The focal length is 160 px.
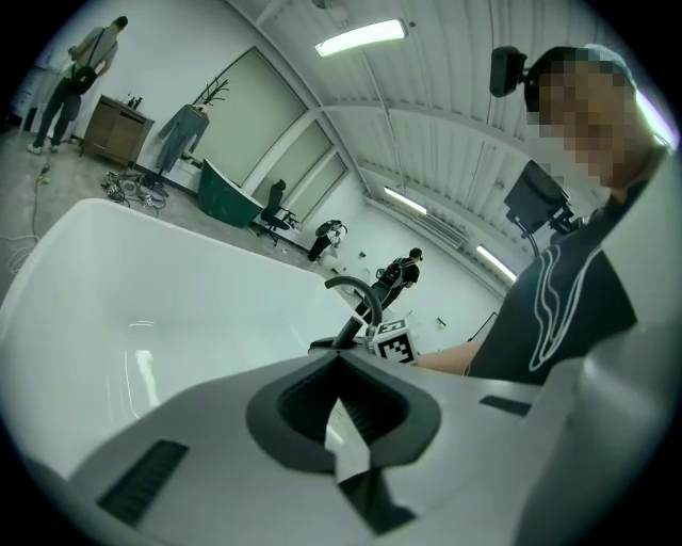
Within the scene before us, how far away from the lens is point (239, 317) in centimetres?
84.2

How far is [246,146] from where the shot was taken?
209.2 centimetres

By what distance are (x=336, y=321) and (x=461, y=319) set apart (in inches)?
146.89

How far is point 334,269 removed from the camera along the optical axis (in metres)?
4.903

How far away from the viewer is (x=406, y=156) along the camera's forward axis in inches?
91.46

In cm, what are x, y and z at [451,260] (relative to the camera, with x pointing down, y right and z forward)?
(-33.8, 282.3, 357.0)

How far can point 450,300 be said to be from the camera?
3454 millimetres

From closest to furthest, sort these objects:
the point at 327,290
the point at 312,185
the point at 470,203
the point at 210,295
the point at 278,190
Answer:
the point at 210,295
the point at 327,290
the point at 470,203
the point at 278,190
the point at 312,185

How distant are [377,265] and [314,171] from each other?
2851mm

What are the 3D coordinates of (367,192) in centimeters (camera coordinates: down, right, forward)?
(-249.5, 85.1, 456.1)

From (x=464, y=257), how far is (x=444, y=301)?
3.752 ft

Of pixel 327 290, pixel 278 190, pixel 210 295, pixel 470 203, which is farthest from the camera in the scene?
pixel 278 190

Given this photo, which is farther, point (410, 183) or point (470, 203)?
point (410, 183)

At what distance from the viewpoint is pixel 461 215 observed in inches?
91.41

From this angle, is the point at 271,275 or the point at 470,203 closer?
the point at 271,275

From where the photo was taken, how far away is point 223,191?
177.7cm

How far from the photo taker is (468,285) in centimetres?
330.7

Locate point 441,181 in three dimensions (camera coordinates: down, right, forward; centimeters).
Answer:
(-157.0, 173.9, 224.1)

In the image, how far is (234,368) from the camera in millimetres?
647

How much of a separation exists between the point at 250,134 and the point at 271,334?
10.159 feet

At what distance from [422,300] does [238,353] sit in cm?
401.3

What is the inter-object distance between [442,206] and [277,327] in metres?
3.179
